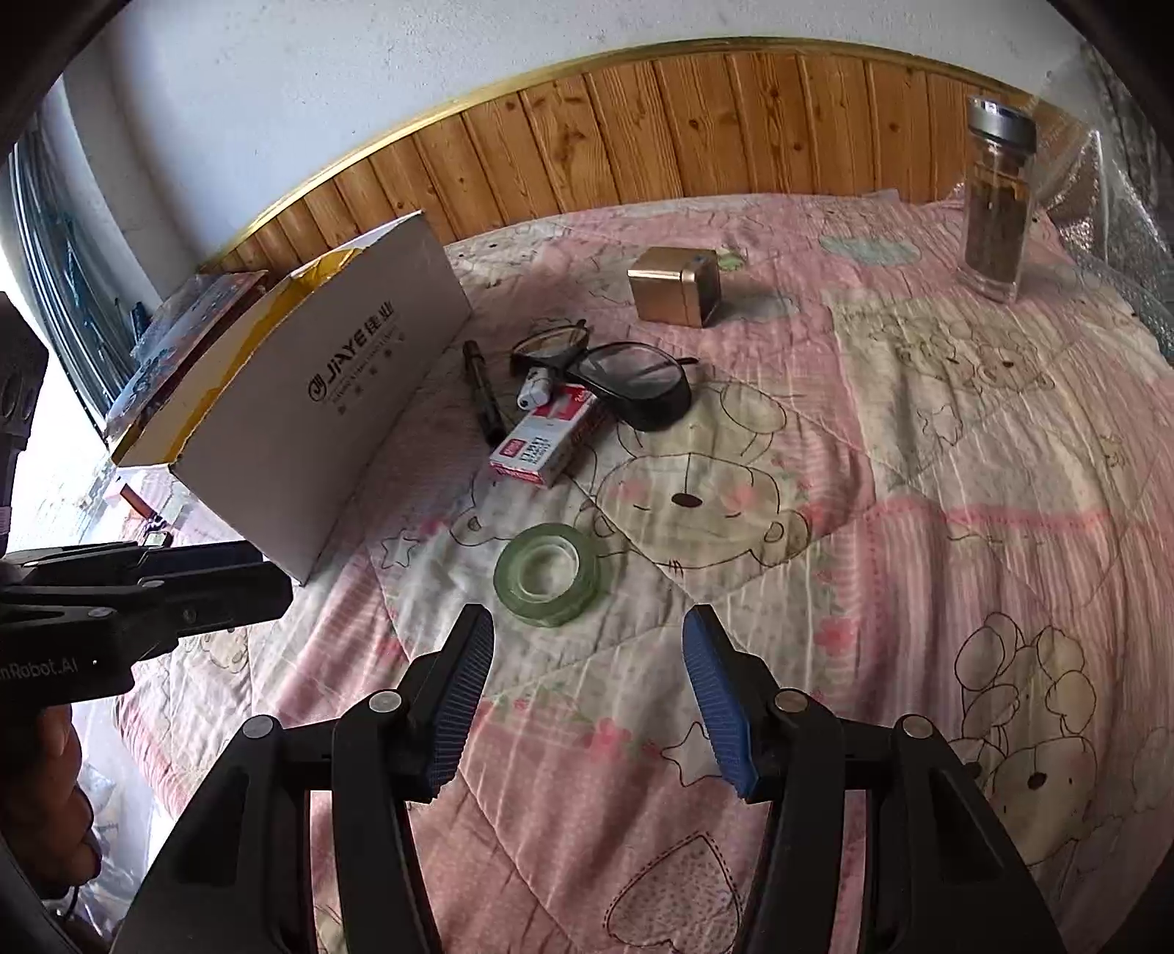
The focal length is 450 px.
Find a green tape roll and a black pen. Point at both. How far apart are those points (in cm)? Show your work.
Green tape roll: at (548, 571), depth ≈ 20.5 cm
Black pen: at (491, 422), depth ≈ 27.2 cm
Offset across the image ≈ 9.0 cm
Depth offset = 27.2 - 20.5 = 6.7 cm
Distance = √(offset across the image² + depth offset²) = √(9.0² + 6.7²) = 11.2 cm
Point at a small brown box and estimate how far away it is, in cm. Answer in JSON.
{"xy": [674, 282], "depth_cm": 27.7}
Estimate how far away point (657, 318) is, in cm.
31.1
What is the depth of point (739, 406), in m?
0.239
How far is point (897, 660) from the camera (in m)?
0.135
